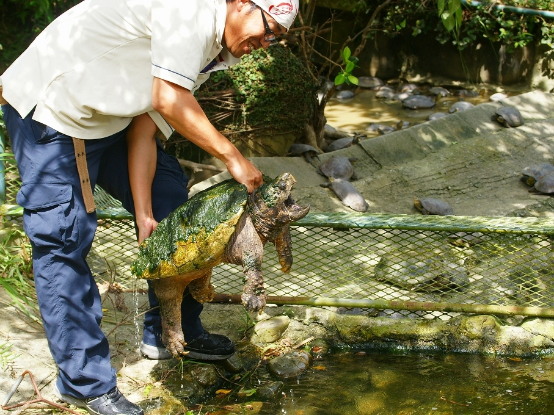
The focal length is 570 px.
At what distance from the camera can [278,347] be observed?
298cm

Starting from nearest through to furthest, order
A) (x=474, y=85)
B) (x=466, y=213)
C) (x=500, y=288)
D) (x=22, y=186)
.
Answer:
(x=22, y=186), (x=500, y=288), (x=466, y=213), (x=474, y=85)

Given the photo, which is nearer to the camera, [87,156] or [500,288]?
[87,156]

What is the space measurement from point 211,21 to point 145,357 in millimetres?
1633

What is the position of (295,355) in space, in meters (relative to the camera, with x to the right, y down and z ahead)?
(0.09, 0.75, 2.89)

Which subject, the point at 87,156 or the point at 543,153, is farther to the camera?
the point at 543,153

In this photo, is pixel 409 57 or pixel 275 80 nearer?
pixel 275 80

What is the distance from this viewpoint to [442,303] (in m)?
3.01

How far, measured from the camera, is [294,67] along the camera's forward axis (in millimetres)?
5132

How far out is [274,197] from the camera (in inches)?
81.1

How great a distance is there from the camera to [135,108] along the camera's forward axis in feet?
6.80

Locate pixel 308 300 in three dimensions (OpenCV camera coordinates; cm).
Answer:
(17, 50, 305)

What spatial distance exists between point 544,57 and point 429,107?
1.55 metres

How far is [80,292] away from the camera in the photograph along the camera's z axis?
2.20 m

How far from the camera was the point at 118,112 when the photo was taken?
2.06 m

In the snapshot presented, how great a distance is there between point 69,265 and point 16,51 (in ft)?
11.4

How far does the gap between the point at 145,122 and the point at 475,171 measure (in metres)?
4.17

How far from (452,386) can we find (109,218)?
1919 millimetres

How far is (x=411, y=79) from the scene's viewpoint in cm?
856

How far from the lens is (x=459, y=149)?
592 cm

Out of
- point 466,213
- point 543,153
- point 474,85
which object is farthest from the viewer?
point 474,85

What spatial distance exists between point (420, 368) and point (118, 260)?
1.93 metres

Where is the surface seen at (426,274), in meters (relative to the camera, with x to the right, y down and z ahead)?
(1.01, 0.45, 3.83)
